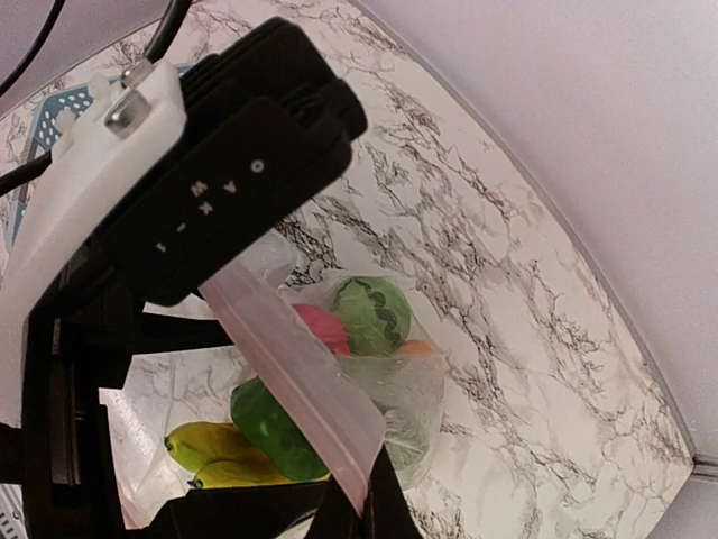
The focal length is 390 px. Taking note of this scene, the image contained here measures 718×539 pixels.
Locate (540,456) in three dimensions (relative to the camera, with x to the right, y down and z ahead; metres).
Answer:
(0.224, 0.223, 0.380)

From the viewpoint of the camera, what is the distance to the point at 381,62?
0.505m

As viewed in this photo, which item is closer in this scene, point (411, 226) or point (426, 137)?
point (411, 226)

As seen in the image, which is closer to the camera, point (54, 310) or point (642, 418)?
point (54, 310)

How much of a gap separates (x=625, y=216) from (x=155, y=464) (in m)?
0.606

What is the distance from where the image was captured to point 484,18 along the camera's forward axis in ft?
1.316

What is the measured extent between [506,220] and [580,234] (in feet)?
0.396

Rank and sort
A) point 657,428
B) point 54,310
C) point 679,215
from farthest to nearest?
point 657,428 > point 679,215 > point 54,310

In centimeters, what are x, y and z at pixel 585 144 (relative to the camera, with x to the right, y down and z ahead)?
(28.3, -14.7, 39.1)

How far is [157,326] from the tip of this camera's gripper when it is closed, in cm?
10.9

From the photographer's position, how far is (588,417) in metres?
0.399

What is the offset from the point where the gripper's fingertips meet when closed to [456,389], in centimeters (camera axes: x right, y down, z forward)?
(11.3, 8.0, 29.9)

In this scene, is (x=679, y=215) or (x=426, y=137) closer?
(x=679, y=215)

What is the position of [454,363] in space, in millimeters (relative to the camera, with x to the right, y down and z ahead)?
(114, 105, 399)

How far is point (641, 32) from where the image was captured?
25.0cm

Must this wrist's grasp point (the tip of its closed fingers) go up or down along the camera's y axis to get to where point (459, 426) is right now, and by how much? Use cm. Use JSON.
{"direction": "down", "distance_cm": 12.0}

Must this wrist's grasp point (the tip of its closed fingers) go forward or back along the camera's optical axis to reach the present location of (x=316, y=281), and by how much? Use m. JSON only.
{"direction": "forward", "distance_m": 0.312}

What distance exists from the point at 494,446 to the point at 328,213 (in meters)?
0.321

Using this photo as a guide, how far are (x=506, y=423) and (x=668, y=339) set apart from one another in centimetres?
27.8

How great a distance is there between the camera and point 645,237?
377mm

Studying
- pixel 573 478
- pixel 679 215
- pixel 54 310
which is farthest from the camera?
pixel 573 478

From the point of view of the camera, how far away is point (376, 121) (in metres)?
0.471

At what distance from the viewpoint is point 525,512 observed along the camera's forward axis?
1.178ft

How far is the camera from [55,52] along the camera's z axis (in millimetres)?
459

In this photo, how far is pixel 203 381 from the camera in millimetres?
363

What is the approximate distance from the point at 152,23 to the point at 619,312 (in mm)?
843

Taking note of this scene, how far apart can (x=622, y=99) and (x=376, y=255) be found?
1.074ft
